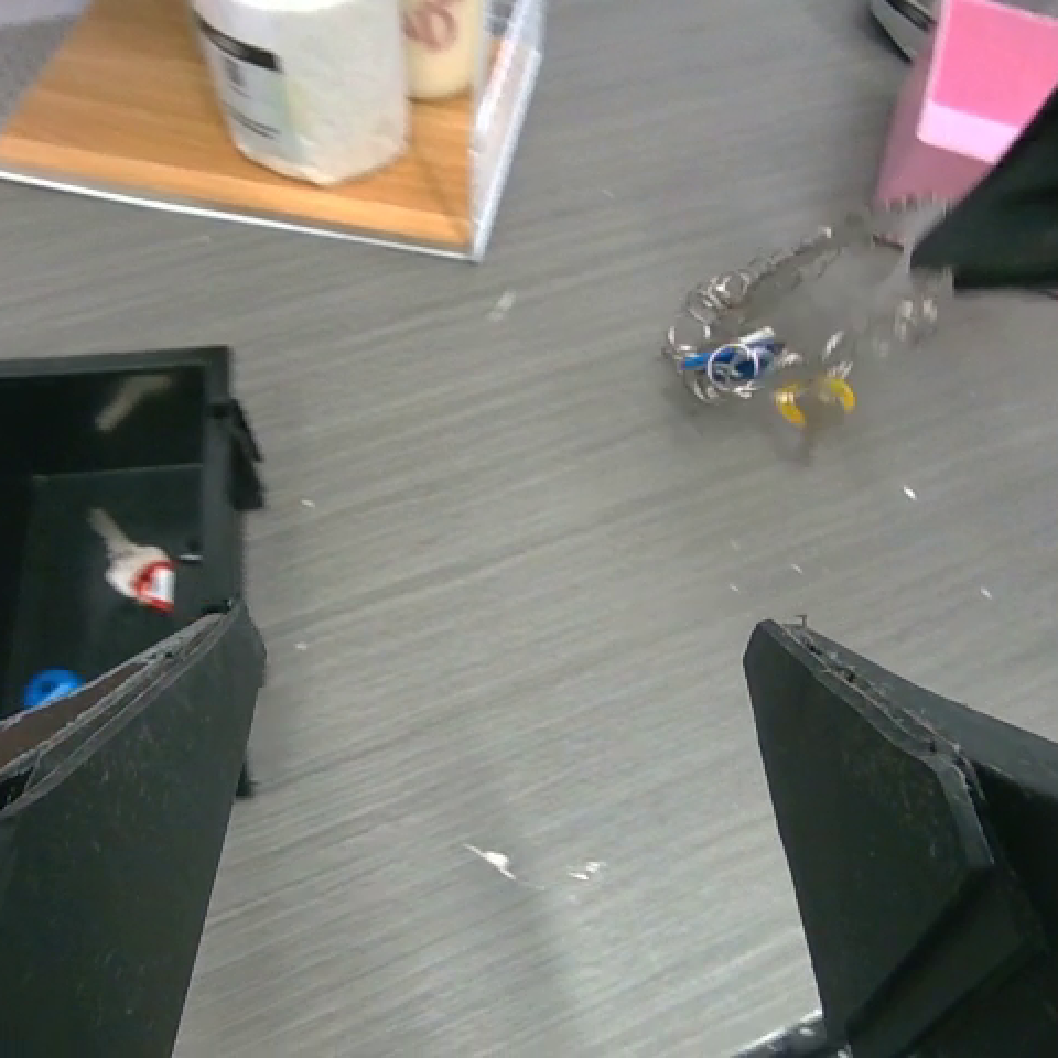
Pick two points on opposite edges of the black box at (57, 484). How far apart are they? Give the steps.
Actual size ≈ 13.3 cm
Edges: (50, 359), (69, 670)
Apparent size = sqrt((69 - 50)^2 + (670 - 359)^2) = 312 px
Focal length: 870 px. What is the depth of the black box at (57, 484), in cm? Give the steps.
Depth = focal length * actual size / apparent size = 870 * 13.3 / 312 = 37.1 cm
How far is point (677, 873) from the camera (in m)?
0.354
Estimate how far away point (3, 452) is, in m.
0.380
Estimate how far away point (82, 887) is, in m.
0.089
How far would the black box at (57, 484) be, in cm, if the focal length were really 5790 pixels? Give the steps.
Depth = focal length * actual size / apparent size = 5790 * 13.3 / 312 = 246.8 cm
